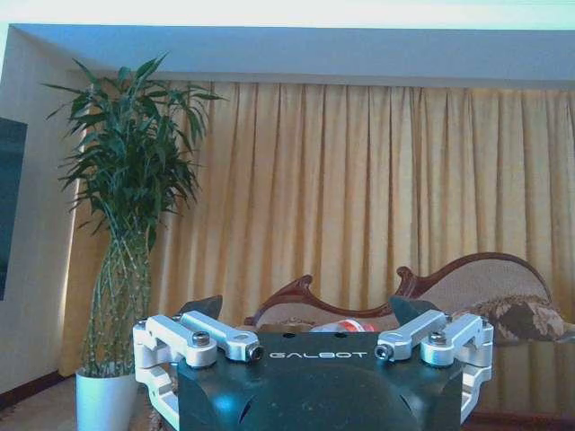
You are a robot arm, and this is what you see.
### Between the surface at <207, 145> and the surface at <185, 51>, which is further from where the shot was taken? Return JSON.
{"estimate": "surface at <207, 145>"}

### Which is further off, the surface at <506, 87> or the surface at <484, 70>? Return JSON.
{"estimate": "surface at <506, 87>"}

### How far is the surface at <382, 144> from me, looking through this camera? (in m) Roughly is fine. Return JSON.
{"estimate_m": 2.6}

